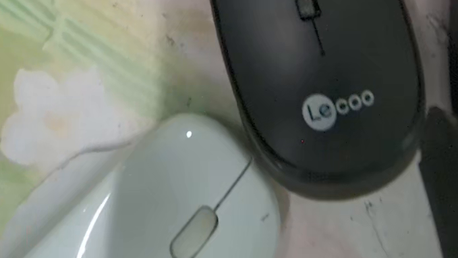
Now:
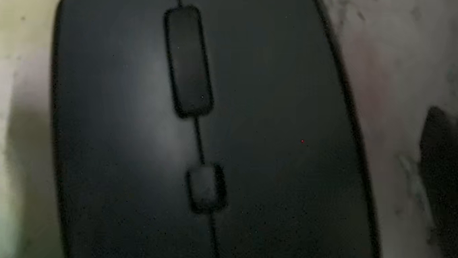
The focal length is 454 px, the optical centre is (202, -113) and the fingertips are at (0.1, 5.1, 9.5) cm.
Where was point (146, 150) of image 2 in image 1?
out of view
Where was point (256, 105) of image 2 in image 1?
out of view
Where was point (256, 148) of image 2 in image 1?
out of view
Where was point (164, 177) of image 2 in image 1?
[282, 5]
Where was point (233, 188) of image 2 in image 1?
[323, 6]
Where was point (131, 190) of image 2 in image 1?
[263, 16]
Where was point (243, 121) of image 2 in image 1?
out of view
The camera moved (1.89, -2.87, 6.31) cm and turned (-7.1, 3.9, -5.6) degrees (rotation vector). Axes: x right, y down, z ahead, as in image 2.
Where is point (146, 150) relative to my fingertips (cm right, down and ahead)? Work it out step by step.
Match in image 1: out of view, so can't triangulate
Estimated depth ≈ 8.0 cm
Right of the camera ≈ -1.0 cm
Down from the camera ≈ 4.3 cm
Offset = (right, down, depth) − fingertips = (-1.0, 4.3, 8.0) − (0.1, 5.1, 9.5) = (-1.1, -0.8, -1.5) cm
Would the fingertips close on that exact spot? maybe
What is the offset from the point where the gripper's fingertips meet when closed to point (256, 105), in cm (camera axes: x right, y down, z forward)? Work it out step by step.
Match in image 1: out of view, so can't triangulate
Estimated depth ≈ 8.1 cm
Right of the camera ≈ 1.0 cm
Down from the camera ≈ 3.6 cm
Offset = (right, down, depth) − fingertips = (1.0, 3.6, 8.1) − (0.1, 5.1, 9.5) = (0.9, -1.5, -1.4) cm
Would the fingertips close on that exact spot? no
